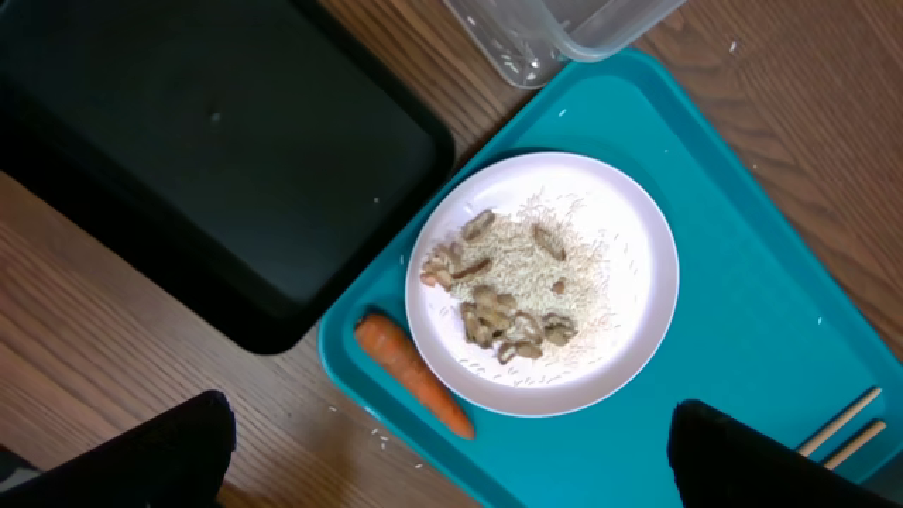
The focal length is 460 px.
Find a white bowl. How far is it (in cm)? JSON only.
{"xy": [618, 219], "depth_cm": 31.5}
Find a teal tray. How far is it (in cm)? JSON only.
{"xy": [772, 352], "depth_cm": 35.3}
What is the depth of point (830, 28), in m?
0.302
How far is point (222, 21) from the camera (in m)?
0.276
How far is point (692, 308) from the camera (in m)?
0.340
